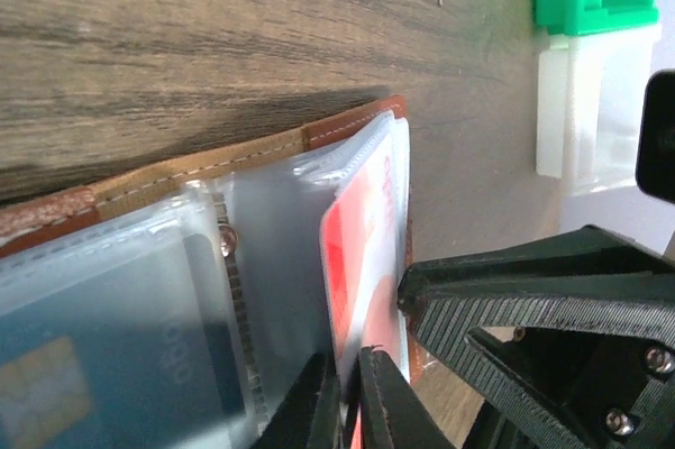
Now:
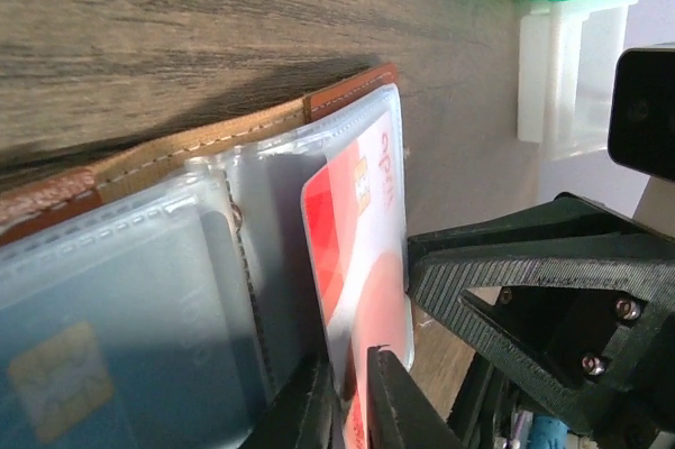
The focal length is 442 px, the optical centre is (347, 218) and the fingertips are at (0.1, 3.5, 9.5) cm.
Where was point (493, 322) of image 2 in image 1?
[505, 366]
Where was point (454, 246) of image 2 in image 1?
[460, 278]
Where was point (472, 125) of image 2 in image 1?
[484, 160]
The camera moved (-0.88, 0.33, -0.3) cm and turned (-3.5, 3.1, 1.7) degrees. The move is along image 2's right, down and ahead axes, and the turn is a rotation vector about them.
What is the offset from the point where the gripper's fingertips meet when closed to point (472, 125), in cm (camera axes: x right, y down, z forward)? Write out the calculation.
Match in image 1: (484, 160)
Lens distortion: small
Without the rotation = (484, 160) rotated by (3.5, -3.1, -1.7) degrees = (457, 130)
Disparity in x = 457 - 472 = -15 px
Pixels from centre = 457 - 347 = 110 px
Depth = (focal length × move right - pixels from centre × move ahead) / disparity = (442 × (-0.88) - 110 × (-0.3)) / (-15) = (-388.96 - (-33)) / (-15) = -355.96 / (-15) = 23.7 cm
Right of the camera = (x - centre x) × depth / focal length = (472 - 347) × 23.7 / 442 = 6.7 cm
Down from the camera = (y - centre y) × depth / focal length = (125 - 218) × 23.7 / 442 = -5.0 cm
From the fingertips = (right, down, depth) - fingertips = (6.7, -5.0, 23.7) - (0.1, 3.5, 9.5) = (6.6, -8.5, 14.2) cm
Between the fingers? no
